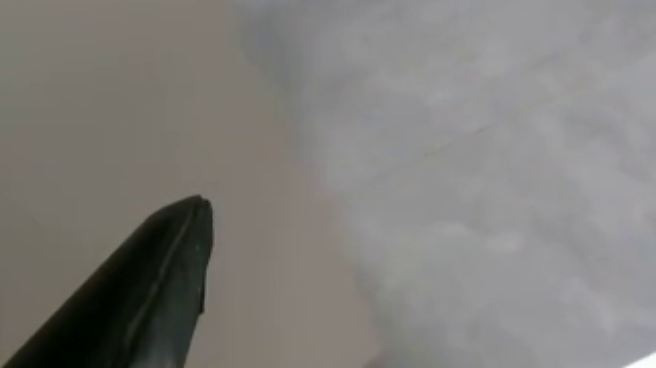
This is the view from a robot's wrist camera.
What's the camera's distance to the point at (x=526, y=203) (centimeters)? The point at (x=526, y=203) sits about 72.2 cm away.
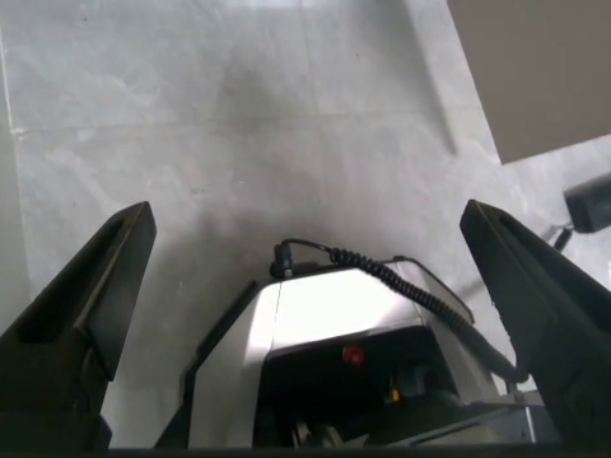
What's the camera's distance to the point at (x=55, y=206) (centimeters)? The point at (x=55, y=206) sits about 69.5 cm away.
